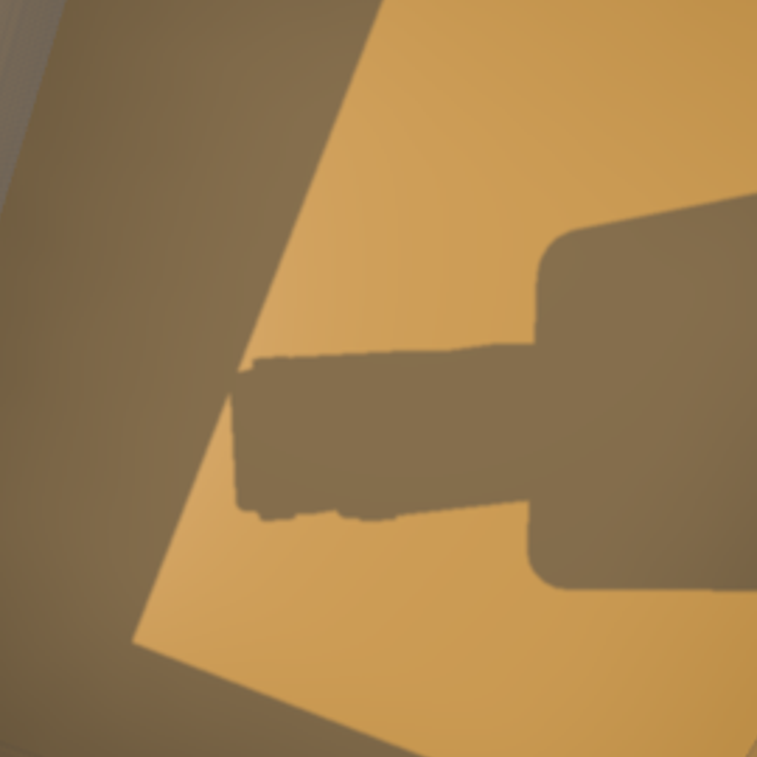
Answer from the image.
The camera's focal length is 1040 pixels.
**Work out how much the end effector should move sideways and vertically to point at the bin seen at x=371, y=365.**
0.0 in to the right, then 0.9 in up

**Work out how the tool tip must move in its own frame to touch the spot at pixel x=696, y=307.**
1.8 in to the right, then 1.2 in up, then 2.4 in forward

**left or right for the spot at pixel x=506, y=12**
right

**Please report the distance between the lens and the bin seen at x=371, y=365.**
approximately 5.9 in

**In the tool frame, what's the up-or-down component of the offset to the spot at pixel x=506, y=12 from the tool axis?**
2.7 in up

